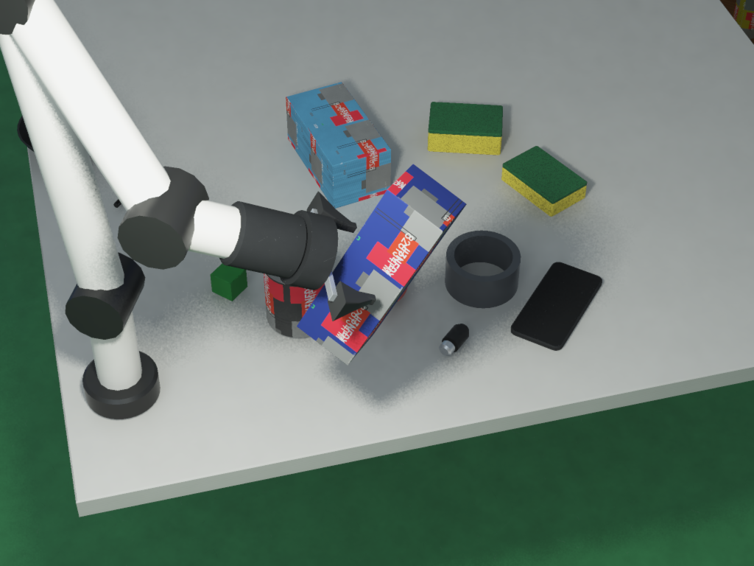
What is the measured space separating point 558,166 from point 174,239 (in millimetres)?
794

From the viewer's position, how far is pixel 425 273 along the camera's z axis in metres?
1.905

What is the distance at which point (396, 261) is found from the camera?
1.465 meters

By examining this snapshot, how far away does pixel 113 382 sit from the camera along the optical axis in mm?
1701

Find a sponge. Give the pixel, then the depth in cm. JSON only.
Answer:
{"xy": [465, 128], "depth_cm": 206.1}

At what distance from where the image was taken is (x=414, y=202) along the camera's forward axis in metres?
1.438

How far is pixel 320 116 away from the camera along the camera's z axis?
6.621 ft

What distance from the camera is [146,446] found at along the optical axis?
169.4 centimetres

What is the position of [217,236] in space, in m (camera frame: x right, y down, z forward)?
(-0.156, -0.045, 1.406)

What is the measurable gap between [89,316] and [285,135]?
1.942 ft

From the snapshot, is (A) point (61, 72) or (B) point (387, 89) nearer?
(A) point (61, 72)

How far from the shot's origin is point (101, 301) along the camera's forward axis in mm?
1587

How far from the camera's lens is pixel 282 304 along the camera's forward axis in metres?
1.777

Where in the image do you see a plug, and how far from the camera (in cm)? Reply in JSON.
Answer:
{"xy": [454, 339], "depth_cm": 178.9}

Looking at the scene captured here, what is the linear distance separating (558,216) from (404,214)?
59.6 cm

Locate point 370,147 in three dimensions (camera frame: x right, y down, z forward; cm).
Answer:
(-0.9, -18.5, 196.9)

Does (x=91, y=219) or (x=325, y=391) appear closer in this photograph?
(x=91, y=219)

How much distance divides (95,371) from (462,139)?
2.125 ft

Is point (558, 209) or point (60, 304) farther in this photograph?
point (558, 209)
